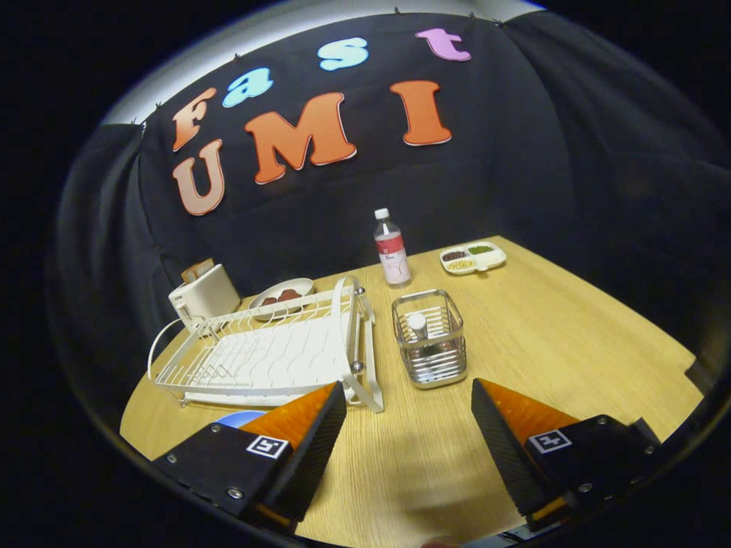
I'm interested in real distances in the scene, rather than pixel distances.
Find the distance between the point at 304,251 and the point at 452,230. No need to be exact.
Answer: 0.50 metres
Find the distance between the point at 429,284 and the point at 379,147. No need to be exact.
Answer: 0.51 metres
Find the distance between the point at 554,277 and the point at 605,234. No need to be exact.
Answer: 0.53 metres
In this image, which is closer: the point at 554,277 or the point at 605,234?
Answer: Looks like the point at 554,277.
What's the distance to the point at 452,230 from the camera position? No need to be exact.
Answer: About 0.77 metres.
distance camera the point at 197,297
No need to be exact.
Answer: The point at 197,297 sits about 0.55 metres away.
